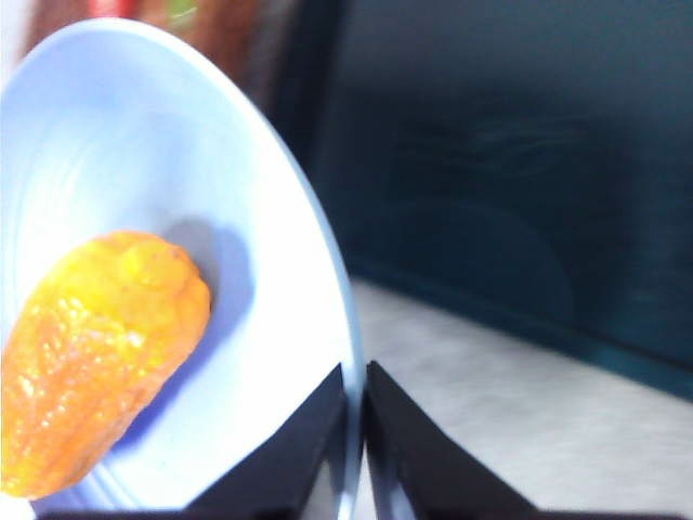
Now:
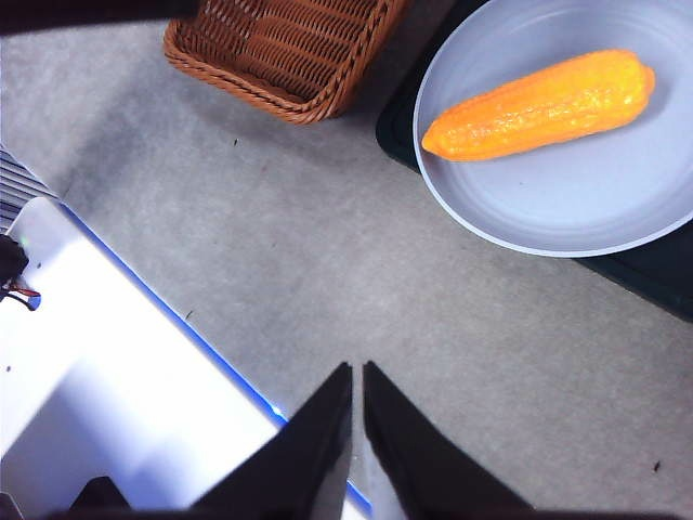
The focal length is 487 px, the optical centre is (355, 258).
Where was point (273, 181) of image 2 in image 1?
hidden
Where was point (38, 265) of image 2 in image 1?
out of view
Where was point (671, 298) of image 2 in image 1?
[674, 376]
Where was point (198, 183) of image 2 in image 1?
hidden
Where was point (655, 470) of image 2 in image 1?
out of view
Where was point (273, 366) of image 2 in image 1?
out of view
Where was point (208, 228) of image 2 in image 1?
hidden
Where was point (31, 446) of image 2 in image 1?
out of view
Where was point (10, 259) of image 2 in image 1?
out of view
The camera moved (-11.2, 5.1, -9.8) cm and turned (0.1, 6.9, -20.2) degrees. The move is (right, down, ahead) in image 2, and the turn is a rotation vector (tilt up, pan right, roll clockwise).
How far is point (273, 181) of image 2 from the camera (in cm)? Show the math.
Match in image 1: hidden, so can't triangulate
Depth by eye ≈ 41.8 cm
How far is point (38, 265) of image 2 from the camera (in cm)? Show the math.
Match in image 1: out of view, so can't triangulate
Depth by eye ≈ 50.1 cm
